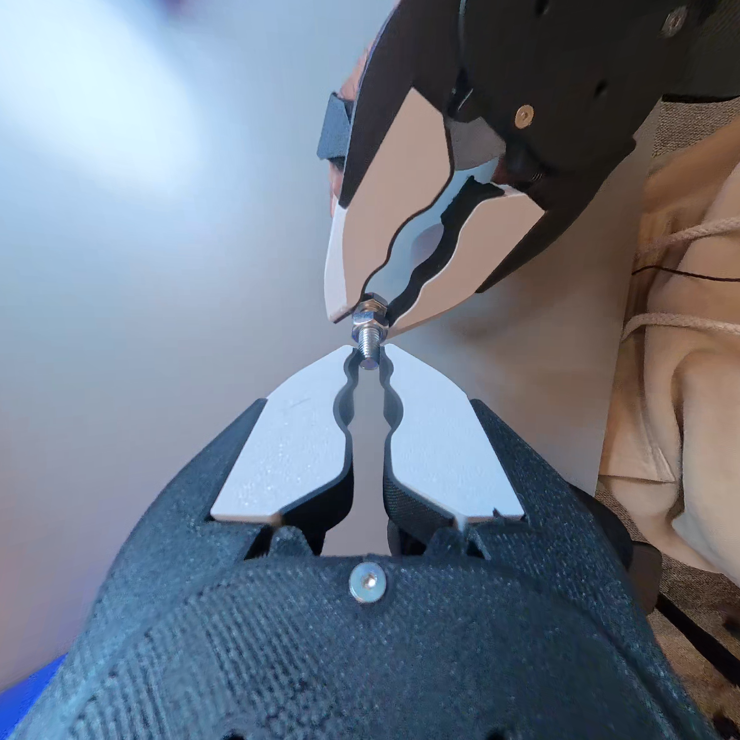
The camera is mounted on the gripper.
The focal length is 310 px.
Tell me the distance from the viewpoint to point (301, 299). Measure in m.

0.228 m, roughly.

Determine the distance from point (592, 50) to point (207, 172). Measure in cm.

approx 22.1 cm

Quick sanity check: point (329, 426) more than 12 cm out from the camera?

No.

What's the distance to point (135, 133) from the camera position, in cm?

Its depth is about 21.1 cm.

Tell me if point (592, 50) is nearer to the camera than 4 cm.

No.

